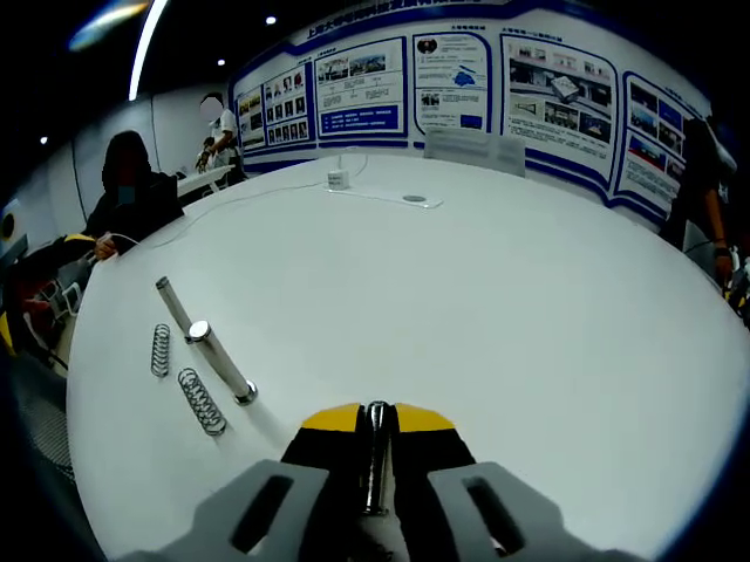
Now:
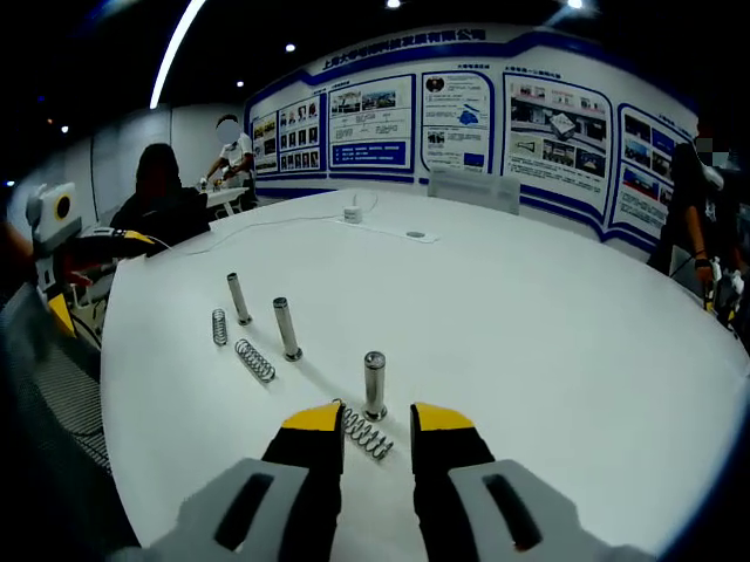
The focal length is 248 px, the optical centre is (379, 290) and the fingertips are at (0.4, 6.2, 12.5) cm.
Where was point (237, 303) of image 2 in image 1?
[177, 317]
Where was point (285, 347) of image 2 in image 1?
[232, 385]
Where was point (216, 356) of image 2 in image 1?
[158, 389]
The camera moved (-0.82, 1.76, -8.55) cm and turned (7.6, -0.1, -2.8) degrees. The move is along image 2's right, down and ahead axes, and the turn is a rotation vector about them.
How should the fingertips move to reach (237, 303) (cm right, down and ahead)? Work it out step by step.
Same point in image 1: (177, 317)
Lens distortion: too large to triangulate
Depth by eye ≈ 22.7 cm
Right of the camera ≈ -14.8 cm
Down from the camera ≈ 1.4 cm
Offset = (right, down, depth) − fingertips = (-14.8, 1.4, 22.7) − (0.4, 6.2, 12.5) = (-15.2, -4.8, 10.2) cm
Between the fingers? no
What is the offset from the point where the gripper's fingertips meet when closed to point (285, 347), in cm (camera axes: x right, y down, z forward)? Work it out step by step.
Same point in image 1: (232, 385)
Lens distortion: too large to triangulate
Depth by eye ≈ 19.5 cm
Right of the camera ≈ -8.0 cm
Down from the camera ≈ 4.8 cm
Offset = (right, down, depth) − fingertips = (-8.0, 4.8, 19.5) − (0.4, 6.2, 12.5) = (-8.4, -1.4, 7.0) cm
Between the fingers? no
